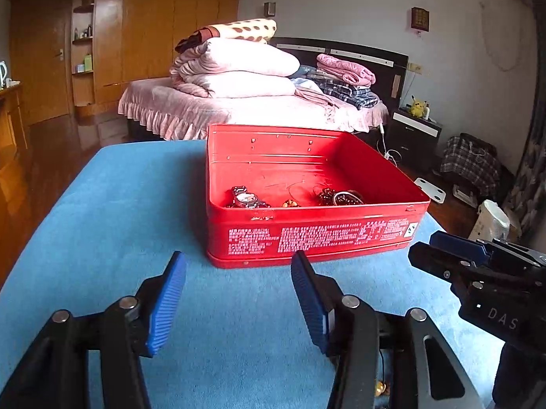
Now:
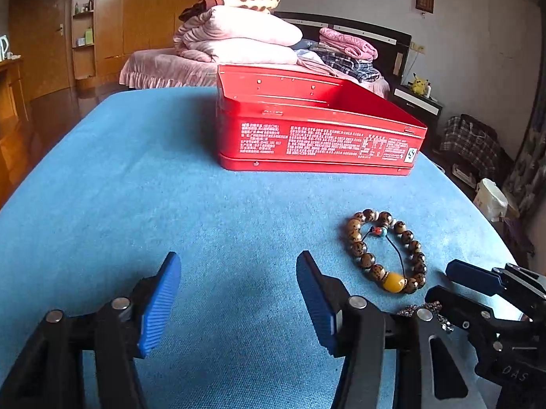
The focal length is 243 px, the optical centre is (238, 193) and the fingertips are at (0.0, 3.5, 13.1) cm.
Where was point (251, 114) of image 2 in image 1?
[239, 221]
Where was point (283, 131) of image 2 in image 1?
[273, 233]
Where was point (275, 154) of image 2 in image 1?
[266, 254]
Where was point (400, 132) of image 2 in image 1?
[400, 213]
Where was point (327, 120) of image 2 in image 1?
[321, 218]
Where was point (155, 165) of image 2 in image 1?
[143, 260]
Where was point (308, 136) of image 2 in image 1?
[301, 235]
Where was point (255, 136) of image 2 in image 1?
[243, 240]
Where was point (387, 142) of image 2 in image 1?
[386, 225]
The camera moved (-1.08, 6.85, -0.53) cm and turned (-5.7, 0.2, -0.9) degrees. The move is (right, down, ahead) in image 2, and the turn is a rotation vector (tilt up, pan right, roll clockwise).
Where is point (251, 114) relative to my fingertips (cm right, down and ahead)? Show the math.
Match in image 1: (239, 221)
Lens distortion: small
Corrected for the turn = (239, 221) rotated by (5.7, -0.2, 0.9) degrees = (238, 197)
Shift in y = 197 - 114 = 83 px
Pixels from centre = 197 - 193 = 4 px
Depth = (focal length * move down - pixels from centre * move ahead) / shift = (243 * 6.85 - 4 * (-0.53)) / 83 = (1664.55 - (-2.12)) / 83 = 1666.67 / 83 = 20.1 cm
Right of the camera: about 1.1 cm
Down from the camera: about -6.7 cm
From the fingertips = (right, down, depth) - fingertips = (1.1, -6.7, 20.1) - (0.0, 3.5, 13.1) = (1.1, -10.2, 7.0) cm
If I closed now, would that point be between the fingertips? no
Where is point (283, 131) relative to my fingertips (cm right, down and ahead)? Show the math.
Match in image 1: (273, 233)
Lens distortion: small
Corrected for the turn = (273, 233) rotated by (5.7, -0.2, 0.9) degrees = (271, 209)
Shift in y = 209 - 131 = 78 px
Pixels from centre = 209 - 193 = 16 px
Depth = (focal length * move down - pixels from centre * move ahead) / shift = (243 * 6.85 - 16 * (-0.53)) / 78 = (1664.55 - (-8.48)) / 78 = 1673.03 / 78 = 21.4 cm
Right of the camera: about 4.1 cm
Down from the camera: about -5.6 cm
From the fingertips = (right, down, depth) - fingertips = (4.1, -5.6, 21.4) - (0.0, 3.5, 13.1) = (4.1, -9.1, 8.3) cm
If I closed now, would that point be between the fingertips? no
